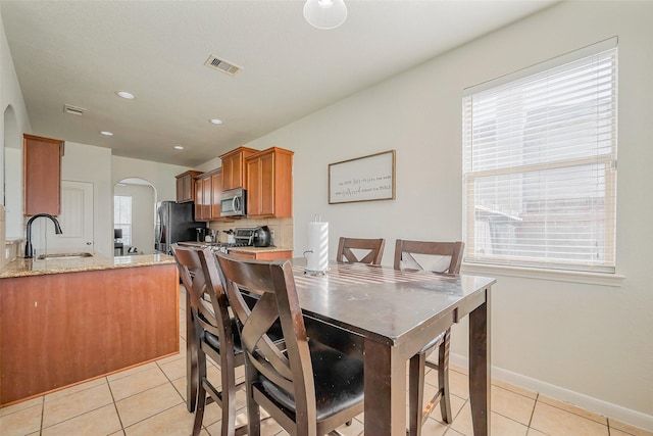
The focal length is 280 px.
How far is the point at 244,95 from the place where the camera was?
3.08 m

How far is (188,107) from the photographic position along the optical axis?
3.36 metres

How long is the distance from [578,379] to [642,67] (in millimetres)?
1859

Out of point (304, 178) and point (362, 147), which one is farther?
point (304, 178)

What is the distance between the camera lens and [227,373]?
121 centimetres

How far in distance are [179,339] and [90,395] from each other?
66cm

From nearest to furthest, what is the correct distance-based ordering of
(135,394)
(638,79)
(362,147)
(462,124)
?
1. (638,79)
2. (135,394)
3. (462,124)
4. (362,147)

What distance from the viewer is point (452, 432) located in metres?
1.54

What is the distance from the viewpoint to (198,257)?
3.84ft

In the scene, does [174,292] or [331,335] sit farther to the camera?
[174,292]

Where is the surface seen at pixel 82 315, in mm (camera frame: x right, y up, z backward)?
(-1744, -692, -2000)

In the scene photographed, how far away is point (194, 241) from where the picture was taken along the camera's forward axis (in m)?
5.94

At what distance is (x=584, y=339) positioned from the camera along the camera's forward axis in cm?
173

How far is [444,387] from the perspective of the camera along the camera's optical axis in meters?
1.55

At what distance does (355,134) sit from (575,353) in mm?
2511

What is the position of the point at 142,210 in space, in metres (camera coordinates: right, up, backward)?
(-5.84, 0.23, -8.88)

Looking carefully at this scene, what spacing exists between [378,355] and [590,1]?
8.00ft

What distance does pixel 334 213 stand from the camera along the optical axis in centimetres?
328

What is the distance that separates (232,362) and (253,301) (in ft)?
1.02

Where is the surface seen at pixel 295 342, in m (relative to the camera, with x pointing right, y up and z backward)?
(-0.09, -0.35, -0.78)

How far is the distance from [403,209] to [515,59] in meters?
1.37

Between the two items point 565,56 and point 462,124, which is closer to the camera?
point 565,56

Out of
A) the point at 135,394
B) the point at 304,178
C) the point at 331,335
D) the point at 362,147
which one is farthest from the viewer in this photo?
the point at 304,178
